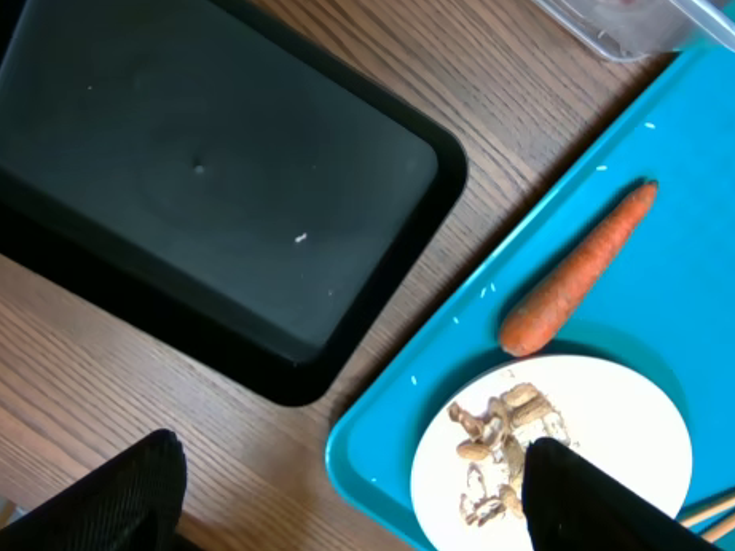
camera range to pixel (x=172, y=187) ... 31.1 centimetres
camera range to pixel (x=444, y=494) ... 36.3 centimetres
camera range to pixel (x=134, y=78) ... 29.3 centimetres
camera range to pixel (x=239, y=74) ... 29.3 centimetres
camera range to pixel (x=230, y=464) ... 37.0 centimetres
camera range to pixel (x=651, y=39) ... 25.9 centimetres
